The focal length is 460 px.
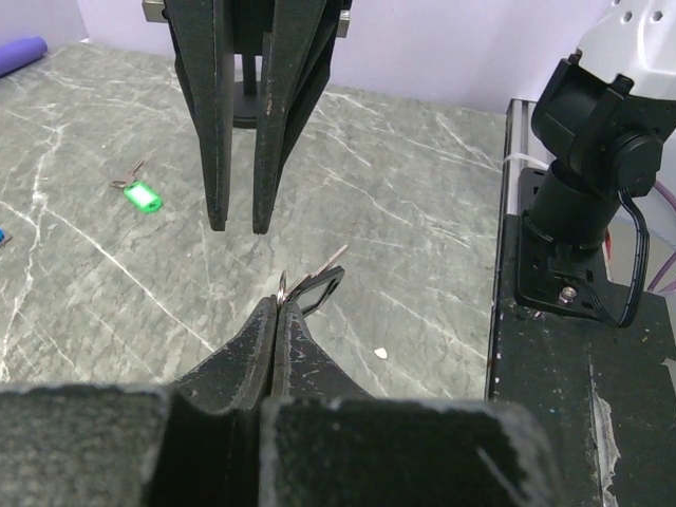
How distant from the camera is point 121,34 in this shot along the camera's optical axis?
73.9cm

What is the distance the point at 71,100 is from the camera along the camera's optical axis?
57.3 centimetres

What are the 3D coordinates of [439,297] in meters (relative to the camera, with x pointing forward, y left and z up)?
(0.373, -0.081, -0.035)

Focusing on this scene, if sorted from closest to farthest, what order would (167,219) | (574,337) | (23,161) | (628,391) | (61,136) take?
(628,391) < (574,337) < (167,219) < (23,161) < (61,136)

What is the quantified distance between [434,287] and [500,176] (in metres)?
0.197

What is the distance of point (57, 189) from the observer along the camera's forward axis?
436 mm

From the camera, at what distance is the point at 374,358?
1.065ft

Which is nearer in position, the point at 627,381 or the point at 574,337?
the point at 627,381

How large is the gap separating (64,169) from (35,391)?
1.689ft

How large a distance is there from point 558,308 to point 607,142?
0.125m

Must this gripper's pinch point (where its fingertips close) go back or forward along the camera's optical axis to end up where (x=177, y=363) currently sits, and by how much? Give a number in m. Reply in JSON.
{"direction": "forward", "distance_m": 0.158}

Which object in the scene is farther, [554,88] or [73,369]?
[554,88]

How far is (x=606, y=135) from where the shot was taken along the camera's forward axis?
323 mm

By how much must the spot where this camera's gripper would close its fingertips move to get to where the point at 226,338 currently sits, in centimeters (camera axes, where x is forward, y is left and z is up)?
(17.8, 6.3, -4.3)

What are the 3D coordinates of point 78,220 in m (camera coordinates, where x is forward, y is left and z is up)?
(0.405, 0.242, 0.031)

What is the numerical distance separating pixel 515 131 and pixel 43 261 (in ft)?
1.765

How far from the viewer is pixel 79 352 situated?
30.5 centimetres

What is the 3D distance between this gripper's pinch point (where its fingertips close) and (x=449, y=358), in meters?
0.214

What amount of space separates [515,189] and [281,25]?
1.333 feet

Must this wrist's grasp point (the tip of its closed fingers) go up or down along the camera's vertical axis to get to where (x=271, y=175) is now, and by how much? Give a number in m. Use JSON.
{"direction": "up", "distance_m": 0.043}

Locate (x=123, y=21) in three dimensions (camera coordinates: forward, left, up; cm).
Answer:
(72.5, 35.6, 38.4)

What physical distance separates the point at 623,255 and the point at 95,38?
2.762 feet

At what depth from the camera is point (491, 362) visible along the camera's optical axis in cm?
33.5

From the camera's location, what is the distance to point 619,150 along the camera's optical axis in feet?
1.058

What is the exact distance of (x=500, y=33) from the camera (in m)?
0.602

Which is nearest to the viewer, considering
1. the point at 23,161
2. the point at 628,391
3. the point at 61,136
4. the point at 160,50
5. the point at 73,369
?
the point at 73,369

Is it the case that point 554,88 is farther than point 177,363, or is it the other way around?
point 554,88
